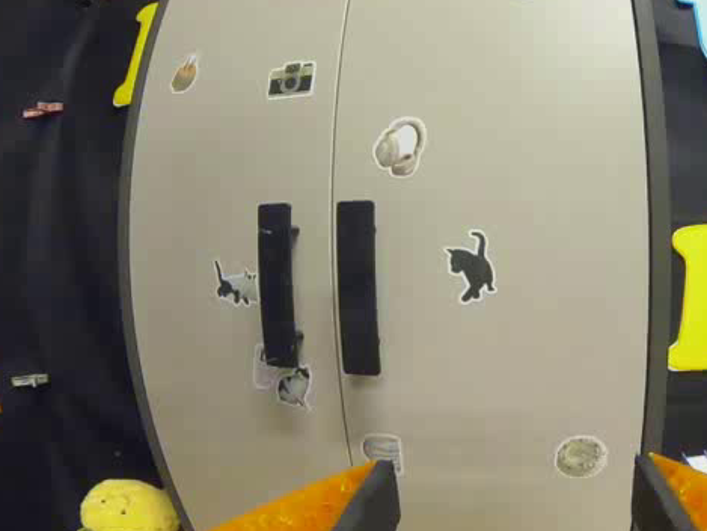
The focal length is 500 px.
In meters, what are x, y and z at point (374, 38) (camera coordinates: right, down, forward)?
(0.005, -0.220, 0.378)

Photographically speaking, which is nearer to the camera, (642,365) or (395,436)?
(642,365)

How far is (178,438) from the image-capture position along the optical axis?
51.6 centimetres

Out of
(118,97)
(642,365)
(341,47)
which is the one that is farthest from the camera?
(118,97)

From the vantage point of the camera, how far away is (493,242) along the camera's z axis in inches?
13.78

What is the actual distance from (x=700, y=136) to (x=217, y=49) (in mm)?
878

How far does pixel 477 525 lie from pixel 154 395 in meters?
0.38

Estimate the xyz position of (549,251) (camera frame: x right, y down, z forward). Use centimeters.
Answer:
(14.3, -1.2, 33.4)

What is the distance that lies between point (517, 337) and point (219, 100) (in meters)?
0.38

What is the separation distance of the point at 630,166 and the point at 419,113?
17.2 centimetres

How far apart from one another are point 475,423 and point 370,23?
39.8 centimetres

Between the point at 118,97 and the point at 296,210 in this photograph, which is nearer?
the point at 296,210

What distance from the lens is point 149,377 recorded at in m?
0.51

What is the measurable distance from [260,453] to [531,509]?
27.5 centimetres

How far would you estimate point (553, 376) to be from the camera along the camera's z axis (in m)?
0.34

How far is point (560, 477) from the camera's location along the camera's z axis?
1.139 feet

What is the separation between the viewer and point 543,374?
344 mm

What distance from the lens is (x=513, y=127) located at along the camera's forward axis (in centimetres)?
33.7

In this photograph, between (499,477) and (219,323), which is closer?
(499,477)

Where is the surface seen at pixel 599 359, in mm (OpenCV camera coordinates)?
(182, 85, 326)

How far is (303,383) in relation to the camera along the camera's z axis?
43.2 cm

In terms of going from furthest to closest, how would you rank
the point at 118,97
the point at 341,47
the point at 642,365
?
1. the point at 118,97
2. the point at 341,47
3. the point at 642,365

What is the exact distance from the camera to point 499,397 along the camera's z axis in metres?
0.36
